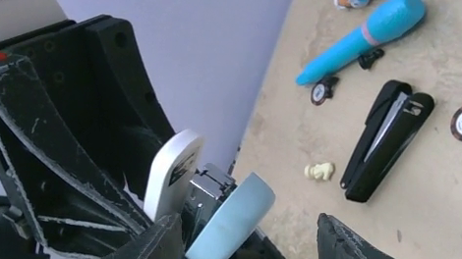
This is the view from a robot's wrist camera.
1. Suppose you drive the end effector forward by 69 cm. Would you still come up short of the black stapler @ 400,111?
No.
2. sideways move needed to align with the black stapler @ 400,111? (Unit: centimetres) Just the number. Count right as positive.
+17.0
